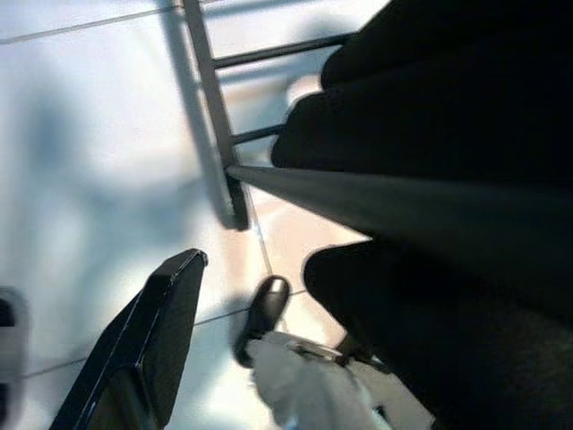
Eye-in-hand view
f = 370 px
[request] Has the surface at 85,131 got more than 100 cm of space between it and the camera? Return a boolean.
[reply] False
